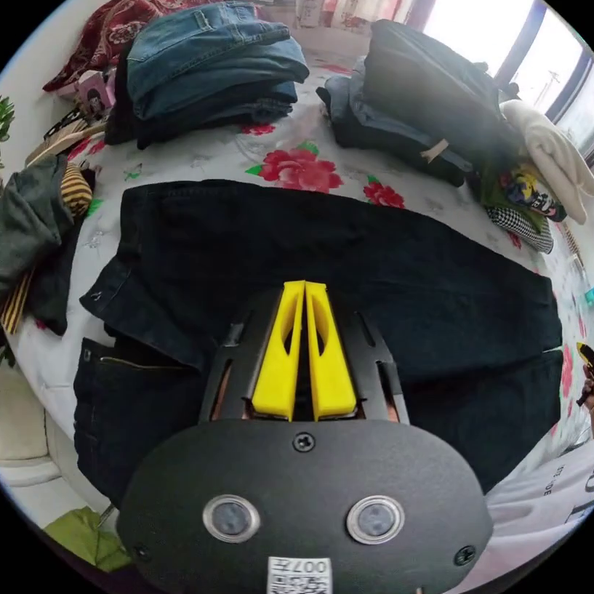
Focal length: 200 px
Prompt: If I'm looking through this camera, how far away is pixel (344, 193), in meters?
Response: roughly 0.329 meters

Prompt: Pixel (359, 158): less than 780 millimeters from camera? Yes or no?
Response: yes

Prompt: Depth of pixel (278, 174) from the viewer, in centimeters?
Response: roughly 32.5 centimeters

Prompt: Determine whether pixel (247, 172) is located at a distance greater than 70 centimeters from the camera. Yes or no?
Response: no

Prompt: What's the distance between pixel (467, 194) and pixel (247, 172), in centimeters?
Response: roughly 59.0 centimeters

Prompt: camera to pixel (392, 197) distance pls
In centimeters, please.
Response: roughly 34.3 centimeters

